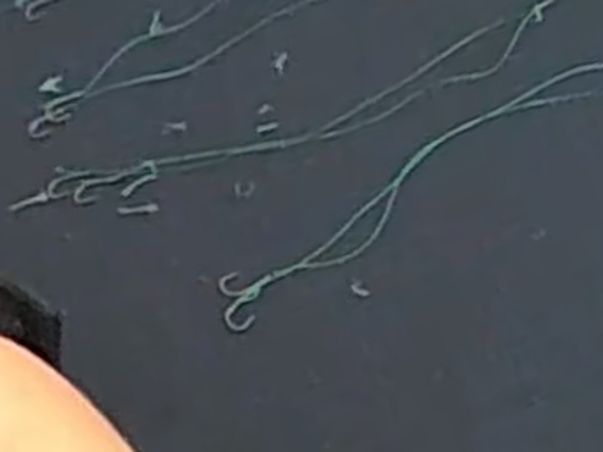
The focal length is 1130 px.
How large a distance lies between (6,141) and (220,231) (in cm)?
7.8

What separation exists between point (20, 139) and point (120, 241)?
5.4cm

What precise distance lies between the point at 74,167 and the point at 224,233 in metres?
0.05

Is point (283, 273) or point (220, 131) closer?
point (283, 273)

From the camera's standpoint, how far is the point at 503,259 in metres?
0.29

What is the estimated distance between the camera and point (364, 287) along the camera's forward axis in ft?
0.94

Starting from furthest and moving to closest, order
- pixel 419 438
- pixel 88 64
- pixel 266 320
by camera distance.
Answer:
pixel 88 64, pixel 266 320, pixel 419 438

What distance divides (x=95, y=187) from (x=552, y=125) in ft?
0.42

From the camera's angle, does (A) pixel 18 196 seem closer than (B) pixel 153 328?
No

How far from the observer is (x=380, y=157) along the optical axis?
31.4cm

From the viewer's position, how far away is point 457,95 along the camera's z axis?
0.33 metres

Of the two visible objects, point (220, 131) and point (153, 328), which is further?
point (220, 131)

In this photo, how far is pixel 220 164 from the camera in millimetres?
320

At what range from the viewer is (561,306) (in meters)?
0.27

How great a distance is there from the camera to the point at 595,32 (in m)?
0.34

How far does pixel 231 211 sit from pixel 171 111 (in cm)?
4.6

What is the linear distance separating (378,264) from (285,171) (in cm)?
4.3

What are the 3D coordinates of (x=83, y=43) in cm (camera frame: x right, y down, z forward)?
(-6.7, -5.6, 36.1)

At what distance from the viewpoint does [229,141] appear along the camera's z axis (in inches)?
12.80

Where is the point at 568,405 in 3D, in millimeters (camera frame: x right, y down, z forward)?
(62, 41, 255)

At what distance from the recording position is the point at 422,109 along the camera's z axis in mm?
324

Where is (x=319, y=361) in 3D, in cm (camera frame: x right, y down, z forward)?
(0.4, 3.3, 27.4)

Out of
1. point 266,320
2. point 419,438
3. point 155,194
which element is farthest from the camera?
point 155,194
